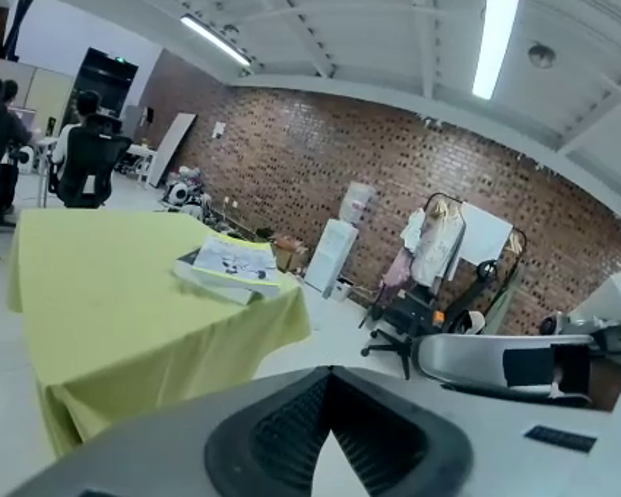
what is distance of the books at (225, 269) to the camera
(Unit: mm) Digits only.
466
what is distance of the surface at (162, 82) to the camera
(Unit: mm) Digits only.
5440
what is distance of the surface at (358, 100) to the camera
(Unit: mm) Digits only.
2757
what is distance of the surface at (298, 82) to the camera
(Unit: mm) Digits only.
3209
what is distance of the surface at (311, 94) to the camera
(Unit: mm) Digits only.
3092
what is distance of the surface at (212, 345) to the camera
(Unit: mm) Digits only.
382
